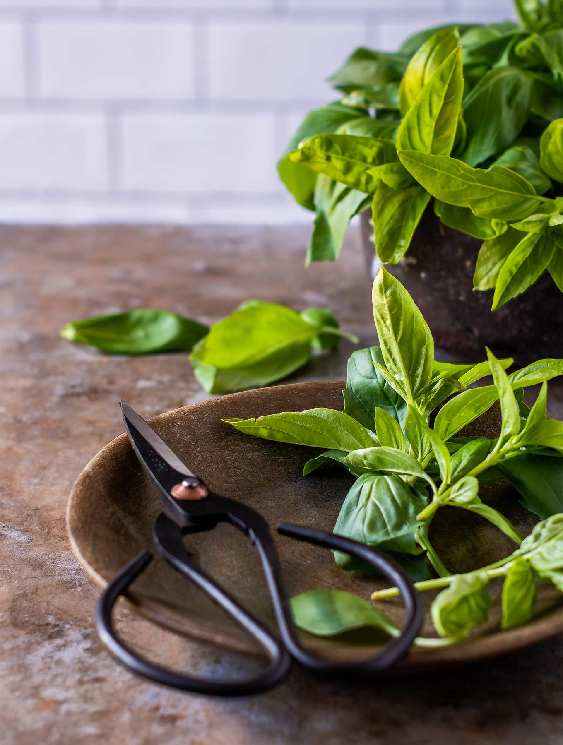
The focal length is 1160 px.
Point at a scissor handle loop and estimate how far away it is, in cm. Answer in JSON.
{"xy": [176, 677], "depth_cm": 41.1}
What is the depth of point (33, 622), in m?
0.517
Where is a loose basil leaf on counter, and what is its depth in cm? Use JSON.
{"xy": [254, 347], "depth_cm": 75.1}
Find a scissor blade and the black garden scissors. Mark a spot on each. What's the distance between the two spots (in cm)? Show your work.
Scissor blade: at (151, 446), depth ≈ 54.4 cm
Black garden scissors: at (205, 517), depth ≈ 49.7 cm
Difference across the image ≈ 3.9 cm
Depth difference = 54.4 - 49.7 = 4.7 cm
Straight-line distance = √(difference across the image² + depth difference²) = √(3.9² + 4.7²) = 6.1 cm
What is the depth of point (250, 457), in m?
0.589
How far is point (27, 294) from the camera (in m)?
0.940
